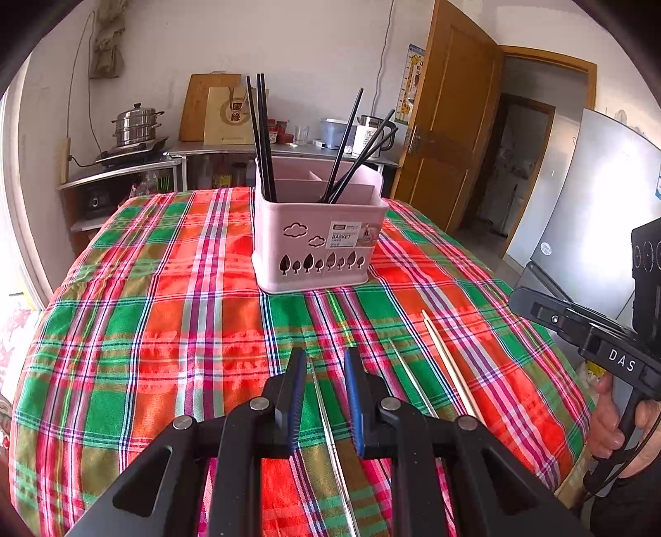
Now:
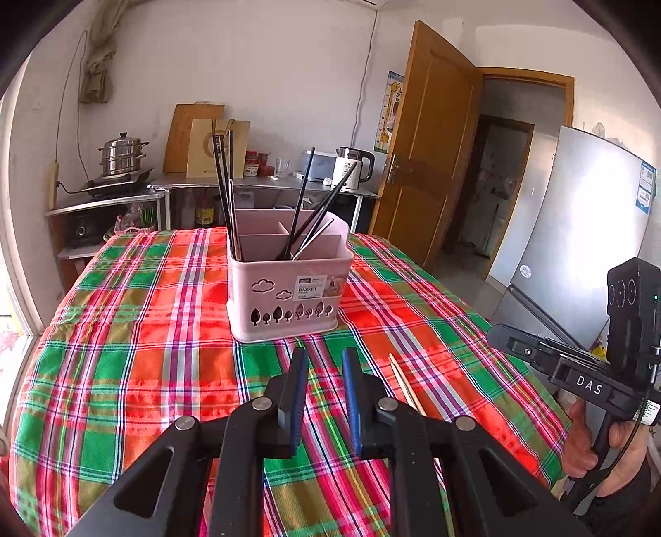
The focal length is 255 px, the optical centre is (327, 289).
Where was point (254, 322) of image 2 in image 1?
[283, 271]
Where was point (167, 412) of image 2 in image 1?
[185, 365]
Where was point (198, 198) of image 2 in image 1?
[215, 165]
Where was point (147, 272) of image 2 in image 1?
[166, 229]
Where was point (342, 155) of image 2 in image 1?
[363, 123]
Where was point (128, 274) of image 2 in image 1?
[145, 231]
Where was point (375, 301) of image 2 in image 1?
[404, 259]
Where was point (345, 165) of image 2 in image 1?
[367, 133]
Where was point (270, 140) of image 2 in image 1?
[289, 109]
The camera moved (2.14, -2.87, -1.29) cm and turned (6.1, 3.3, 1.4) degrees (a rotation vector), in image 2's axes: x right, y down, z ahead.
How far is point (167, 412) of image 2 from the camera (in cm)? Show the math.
Match in image 1: (185, 365)
Lens distortion: too large to triangulate
Estimated depth: about 18.9 cm
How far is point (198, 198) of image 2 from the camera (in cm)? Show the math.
Match in image 1: (215, 165)
Lens distortion: too large to triangulate
Estimated depth: about 126.7 cm
